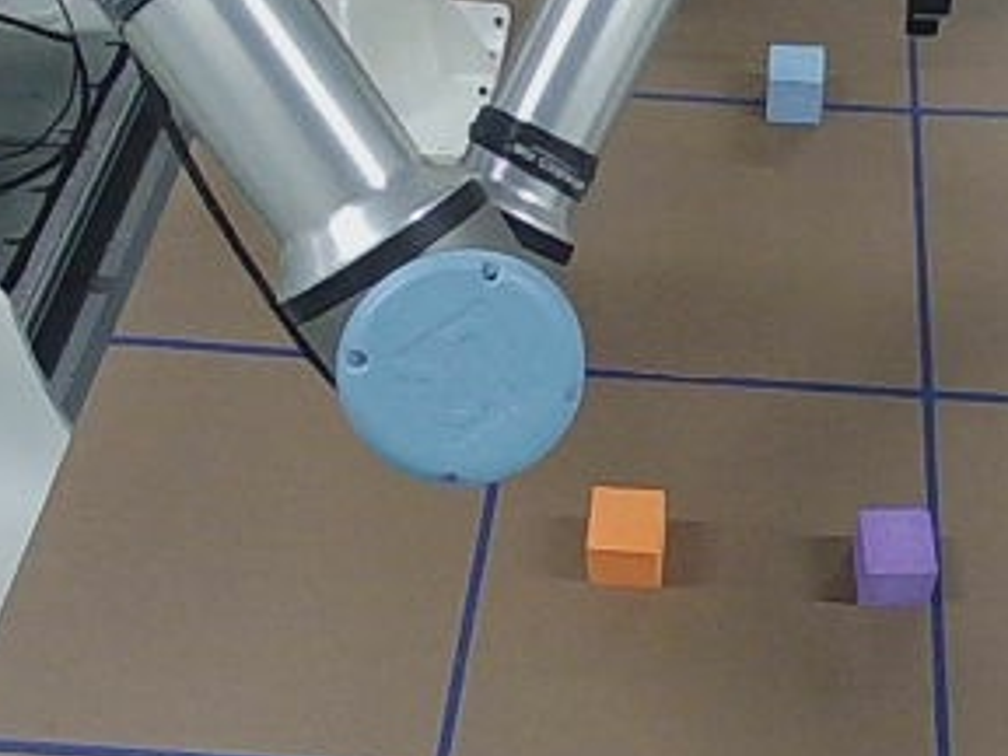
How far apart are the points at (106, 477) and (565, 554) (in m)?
0.43
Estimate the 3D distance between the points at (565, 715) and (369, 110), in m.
0.58
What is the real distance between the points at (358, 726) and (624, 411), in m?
0.37
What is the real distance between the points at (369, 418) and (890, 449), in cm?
68.1
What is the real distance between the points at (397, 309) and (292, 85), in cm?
11.4
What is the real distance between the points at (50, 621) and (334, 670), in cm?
25.1
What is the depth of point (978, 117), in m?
1.45
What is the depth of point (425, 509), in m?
1.16
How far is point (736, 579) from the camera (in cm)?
111.7
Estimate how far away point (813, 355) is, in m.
1.26
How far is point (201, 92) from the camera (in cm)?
59.0
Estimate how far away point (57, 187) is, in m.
2.35
